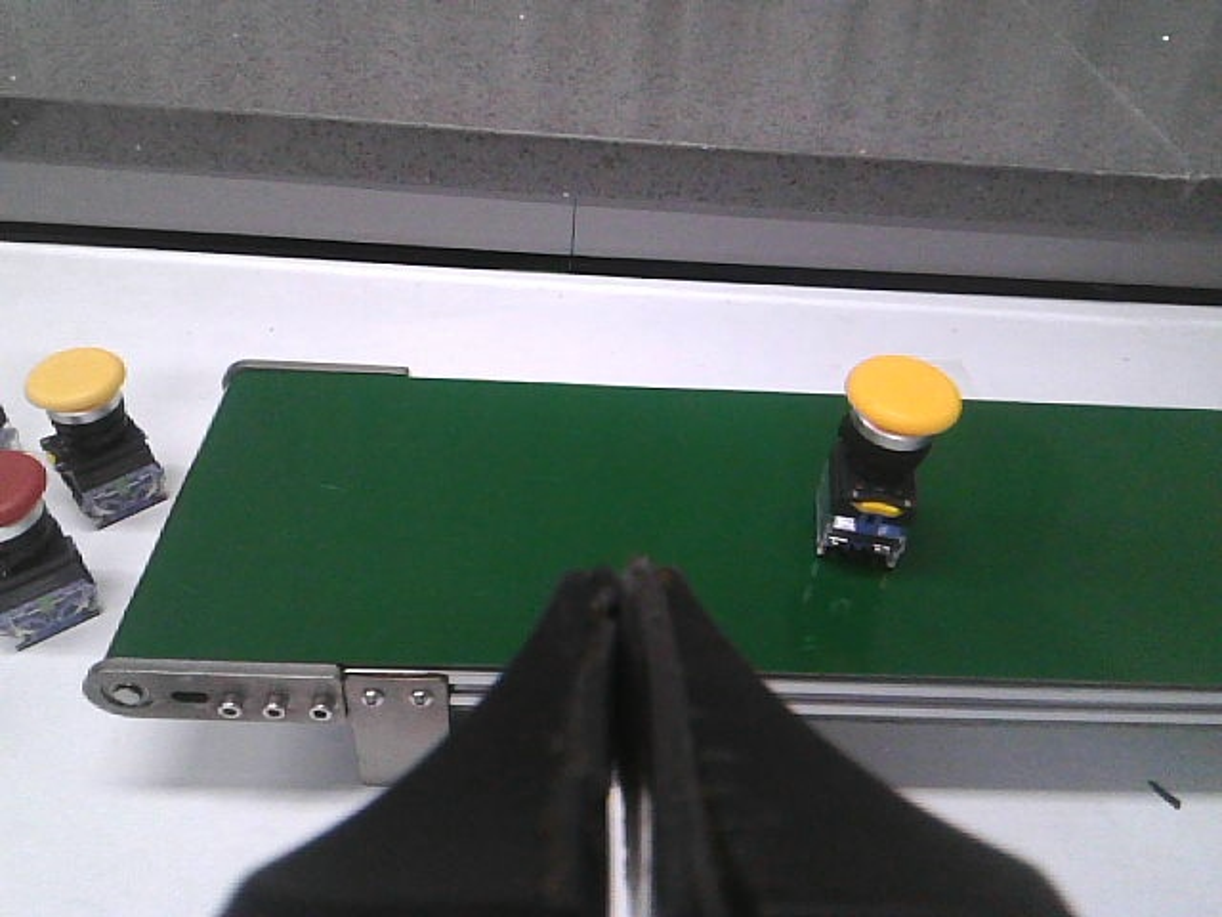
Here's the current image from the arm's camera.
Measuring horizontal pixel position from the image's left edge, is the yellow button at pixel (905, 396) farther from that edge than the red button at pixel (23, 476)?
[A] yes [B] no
[A] yes
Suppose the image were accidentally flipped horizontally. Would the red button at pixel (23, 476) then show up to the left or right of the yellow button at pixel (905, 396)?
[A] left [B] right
[B] right
